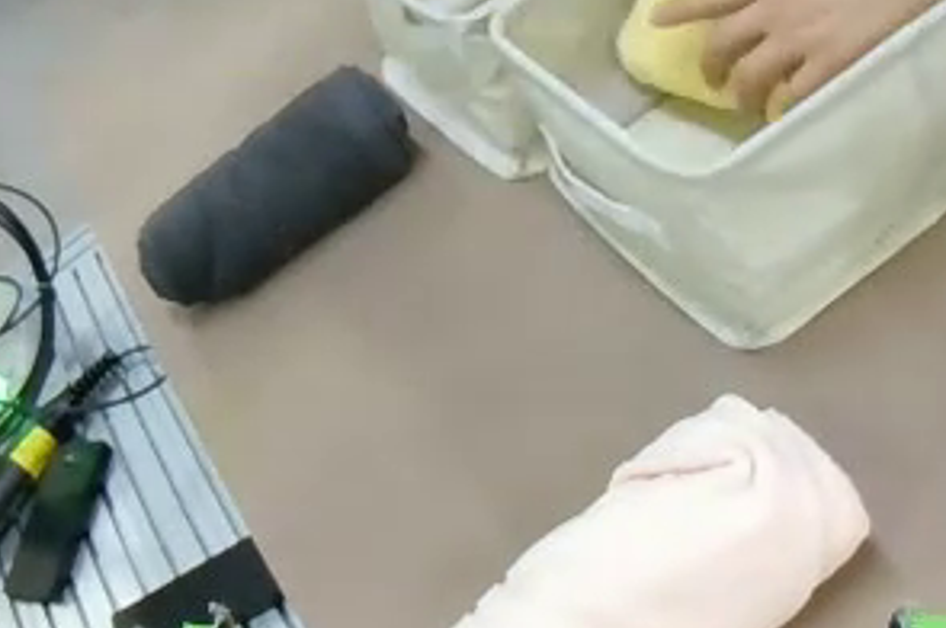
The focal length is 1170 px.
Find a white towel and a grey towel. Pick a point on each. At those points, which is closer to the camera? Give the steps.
White towel: pixel (716, 533), depth: about 48.2 cm
Grey towel: pixel (331, 148), depth: about 77.1 cm
Compare the depths: 48.2 < 77.1
Closer: white towel
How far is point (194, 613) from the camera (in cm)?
80.0
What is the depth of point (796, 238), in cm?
58.4
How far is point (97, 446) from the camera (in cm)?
94.1
